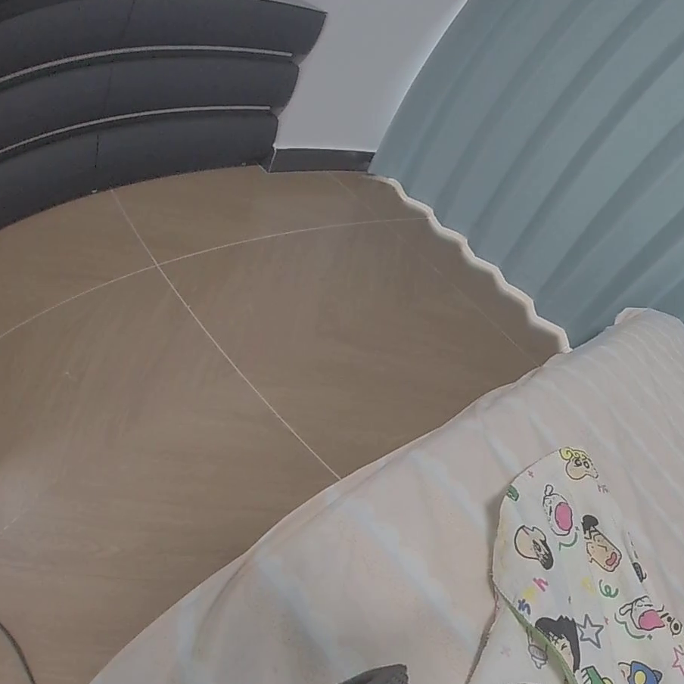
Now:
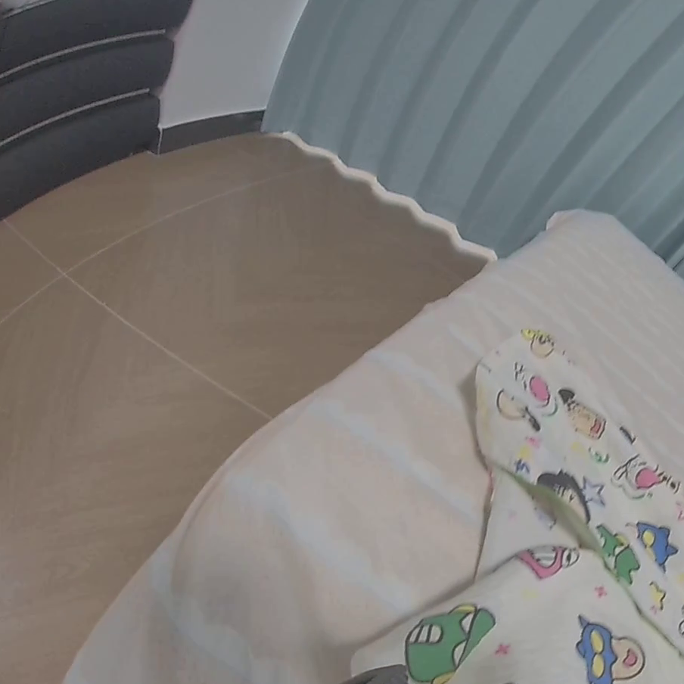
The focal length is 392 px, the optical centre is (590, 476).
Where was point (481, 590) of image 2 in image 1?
out of view
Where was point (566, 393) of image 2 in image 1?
[589, 521]
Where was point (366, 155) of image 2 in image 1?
[461, 217]
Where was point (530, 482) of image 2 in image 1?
[528, 622]
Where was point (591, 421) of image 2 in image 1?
[608, 553]
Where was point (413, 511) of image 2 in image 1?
[415, 629]
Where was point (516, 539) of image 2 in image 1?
[503, 675]
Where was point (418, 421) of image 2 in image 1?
[439, 538]
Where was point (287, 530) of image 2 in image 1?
[299, 628]
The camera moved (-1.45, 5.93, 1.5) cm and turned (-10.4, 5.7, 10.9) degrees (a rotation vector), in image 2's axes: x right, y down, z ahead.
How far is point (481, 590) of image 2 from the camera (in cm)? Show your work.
In image 1: out of view, so can't triangulate
Estimated depth: about 19.0 cm
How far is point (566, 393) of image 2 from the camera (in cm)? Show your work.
In image 1: (589, 521)
Lens distortion: small
With the camera's turn undone = (589, 521) rotated by (10.4, -5.7, -10.9) degrees = (552, 453)
Disparity in y = 453 - 393 = 60 px
Pixels from centre = 453 - 476 = -23 px
Depth = (focal length * move down - pixels from centre * move ahead) / disparity = (392 * 5.93 - (-23) * 1.5) / 60 = (2324.56 - (-34.5)) / 60 = 2359.06 / 60 = 39.3 cm
